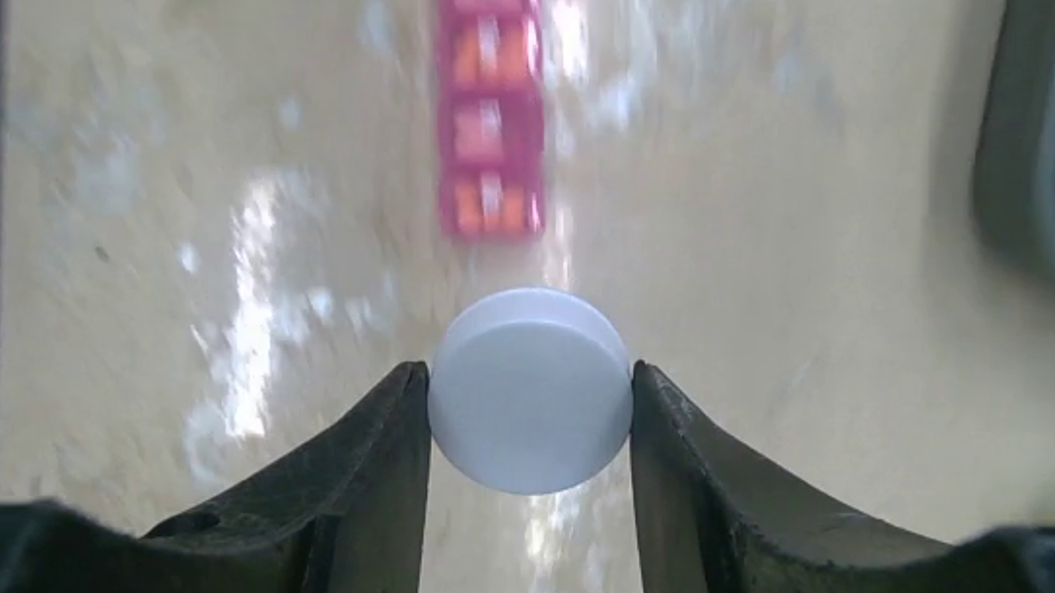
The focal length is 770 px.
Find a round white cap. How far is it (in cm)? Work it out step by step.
Location: (531, 380)
Edge pixels: (530, 288), (530, 492)
Apparent span = 492 - 288 = 204 px
Real span ≈ 4.0 cm
Distance = focal length * real span / apparent span = 770 * 4.0 / 204 = 15.1 cm
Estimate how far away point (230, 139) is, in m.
0.298
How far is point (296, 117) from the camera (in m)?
0.301
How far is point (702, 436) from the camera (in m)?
0.103
